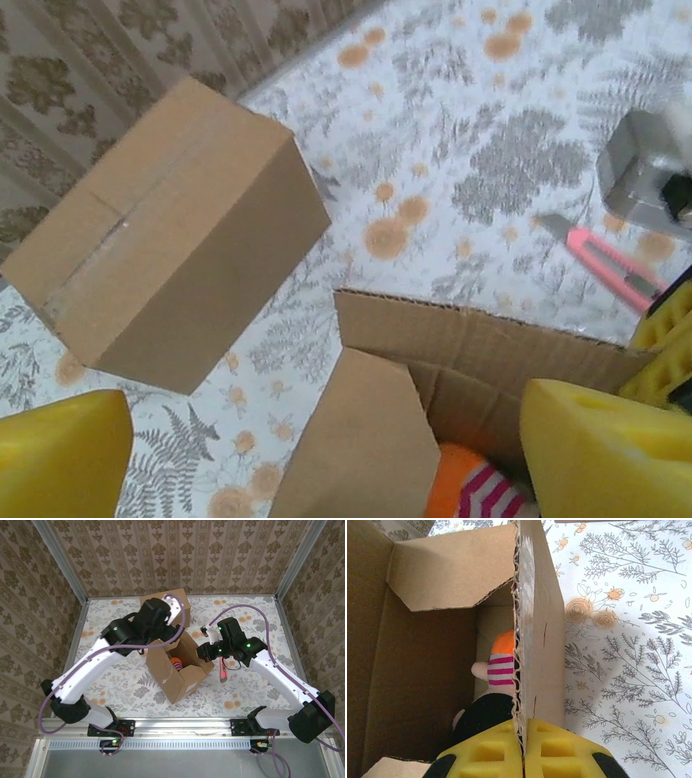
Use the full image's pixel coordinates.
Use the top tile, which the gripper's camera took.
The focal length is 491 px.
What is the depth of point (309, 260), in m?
0.518
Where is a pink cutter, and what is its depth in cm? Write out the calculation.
Pixel: (609, 263)
Opposite edges: (587, 269), (609, 244)
Apparent span = √((609 - 587)² + (269 - 244)²) = 33 px
Actual span ≈ 3.0 cm
Depth = focal length × actual span / apparent span = 491 × 3.0 / 33 = 44.6 cm
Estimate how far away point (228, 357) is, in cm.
49.2
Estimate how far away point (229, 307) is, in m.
0.441
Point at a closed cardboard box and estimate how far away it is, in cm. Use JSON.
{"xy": [163, 236], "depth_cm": 37.4}
